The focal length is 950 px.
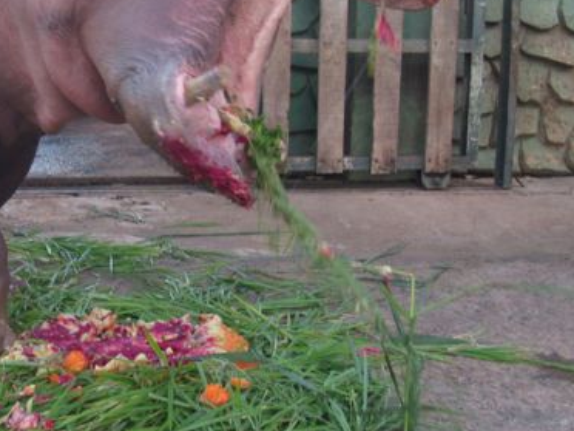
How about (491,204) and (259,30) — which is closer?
(259,30)

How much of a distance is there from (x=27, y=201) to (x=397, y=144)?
180 cm

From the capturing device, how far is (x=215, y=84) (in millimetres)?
1558

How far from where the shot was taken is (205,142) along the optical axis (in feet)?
5.08

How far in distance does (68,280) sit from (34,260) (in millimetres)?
280

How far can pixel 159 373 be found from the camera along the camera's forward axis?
1927 millimetres

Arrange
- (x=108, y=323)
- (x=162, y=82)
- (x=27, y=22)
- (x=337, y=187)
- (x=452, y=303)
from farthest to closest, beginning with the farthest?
(x=337, y=187)
(x=452, y=303)
(x=108, y=323)
(x=27, y=22)
(x=162, y=82)

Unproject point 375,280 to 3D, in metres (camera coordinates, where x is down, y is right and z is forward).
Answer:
(0.20, 0.27, 2.97)

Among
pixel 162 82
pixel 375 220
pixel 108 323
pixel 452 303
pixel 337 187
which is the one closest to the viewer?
pixel 162 82

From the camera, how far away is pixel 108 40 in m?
1.65

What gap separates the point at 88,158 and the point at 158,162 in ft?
1.45

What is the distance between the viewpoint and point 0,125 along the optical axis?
205 centimetres

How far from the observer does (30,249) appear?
3089 mm

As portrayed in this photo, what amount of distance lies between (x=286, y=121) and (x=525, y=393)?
2627 mm

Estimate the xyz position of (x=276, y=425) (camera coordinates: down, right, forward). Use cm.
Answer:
(39, -2, 178)

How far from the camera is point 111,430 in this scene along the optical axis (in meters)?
1.77

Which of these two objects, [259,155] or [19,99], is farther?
[19,99]

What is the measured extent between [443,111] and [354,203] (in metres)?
0.71

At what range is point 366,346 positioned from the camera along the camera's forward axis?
221 cm

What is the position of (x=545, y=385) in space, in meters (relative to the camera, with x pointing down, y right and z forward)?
(0.37, 0.56, 2.18)

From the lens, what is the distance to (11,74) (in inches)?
76.3

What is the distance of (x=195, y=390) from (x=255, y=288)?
87cm

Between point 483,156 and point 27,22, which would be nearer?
point 27,22
